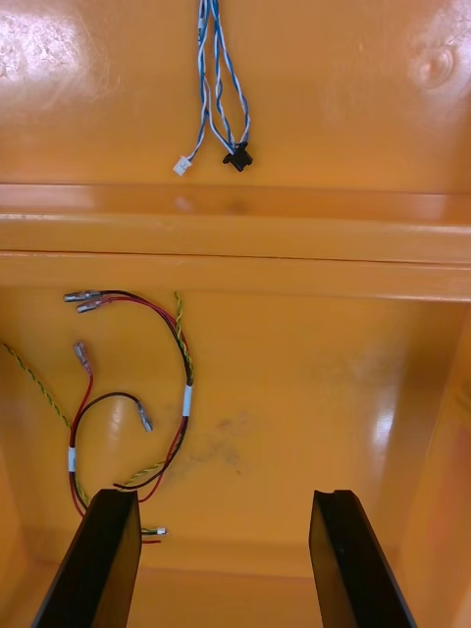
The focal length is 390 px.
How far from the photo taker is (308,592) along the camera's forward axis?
306mm

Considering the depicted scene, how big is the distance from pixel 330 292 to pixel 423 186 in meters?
0.092

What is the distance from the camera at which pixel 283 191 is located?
19.6 centimetres

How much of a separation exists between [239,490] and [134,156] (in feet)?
0.756

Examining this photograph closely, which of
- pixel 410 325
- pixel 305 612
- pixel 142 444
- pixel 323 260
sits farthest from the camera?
pixel 305 612

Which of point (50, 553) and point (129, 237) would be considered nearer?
point (129, 237)

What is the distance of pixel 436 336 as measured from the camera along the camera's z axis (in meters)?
0.226

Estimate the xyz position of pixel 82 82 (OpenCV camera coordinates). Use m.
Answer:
(-0.068, -0.109, 0.182)

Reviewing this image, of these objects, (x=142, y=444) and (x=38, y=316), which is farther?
(x=142, y=444)

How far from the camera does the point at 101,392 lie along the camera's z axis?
0.820ft

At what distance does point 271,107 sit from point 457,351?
6.81 inches

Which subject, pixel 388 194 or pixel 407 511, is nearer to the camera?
pixel 388 194

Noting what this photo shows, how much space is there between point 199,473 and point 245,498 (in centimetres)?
4.1

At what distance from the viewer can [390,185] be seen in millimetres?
194

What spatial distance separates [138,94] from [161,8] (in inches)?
1.41

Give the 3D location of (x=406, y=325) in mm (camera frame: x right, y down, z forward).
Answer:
(104, 7, 224)

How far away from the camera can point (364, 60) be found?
6.82 inches

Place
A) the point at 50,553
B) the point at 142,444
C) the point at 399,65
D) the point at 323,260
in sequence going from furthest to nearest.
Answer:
the point at 50,553 → the point at 142,444 → the point at 399,65 → the point at 323,260

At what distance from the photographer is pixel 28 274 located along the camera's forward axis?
0.503 feet

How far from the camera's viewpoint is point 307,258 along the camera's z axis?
0.480ft

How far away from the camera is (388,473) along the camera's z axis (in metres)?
0.268

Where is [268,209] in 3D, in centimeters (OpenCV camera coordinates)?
(1.7, -4.2, 15.6)

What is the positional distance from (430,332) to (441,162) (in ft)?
0.307
